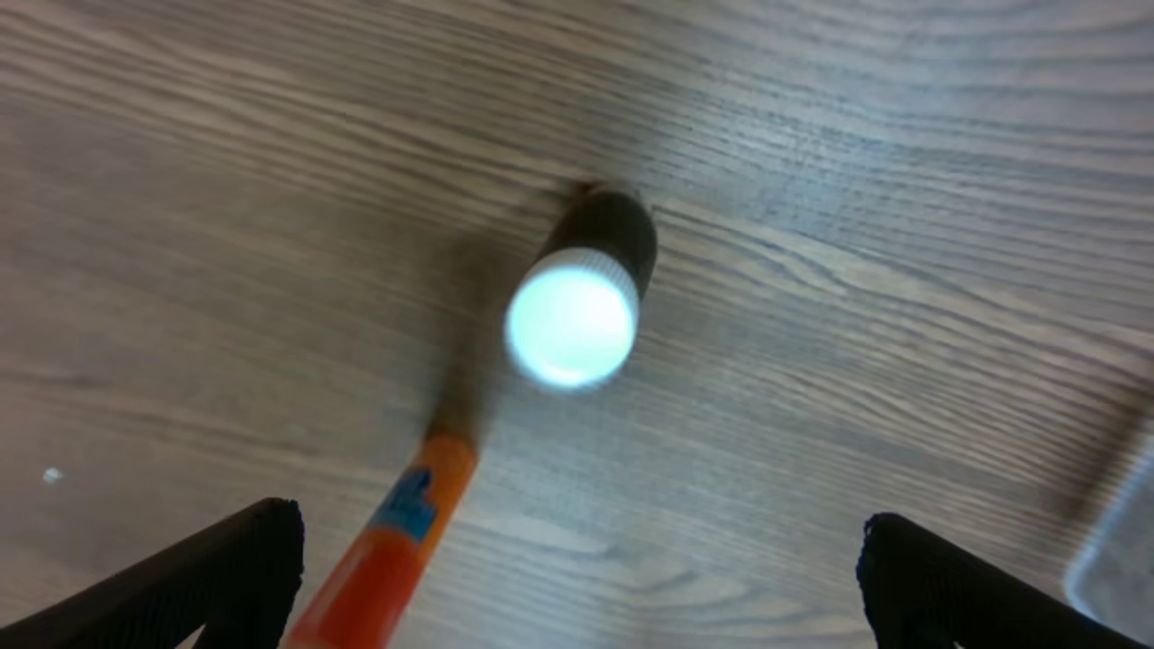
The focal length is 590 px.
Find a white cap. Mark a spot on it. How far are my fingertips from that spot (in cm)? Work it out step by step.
Where the fingertips would meet: at (573, 533), depth ≈ 9.5 cm
White cap: at (570, 318), depth ≈ 13.7 cm
Ahead = object depth − fingertip depth = 13.7 − 9.5 = 4.2 cm
Right of the fingertips ≈ -0.1 cm
Down from the fingertips ≈ -3.6 cm
Total distance = √(ahead² + right² + down²) = √(4.2² + (-0.1)² + (-3.6)²) = 5.5 cm
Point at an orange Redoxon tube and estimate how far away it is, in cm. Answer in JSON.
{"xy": [350, 619], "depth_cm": 17.6}
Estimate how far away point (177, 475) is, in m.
0.294
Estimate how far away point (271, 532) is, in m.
0.086
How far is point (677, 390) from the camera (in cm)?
25.1
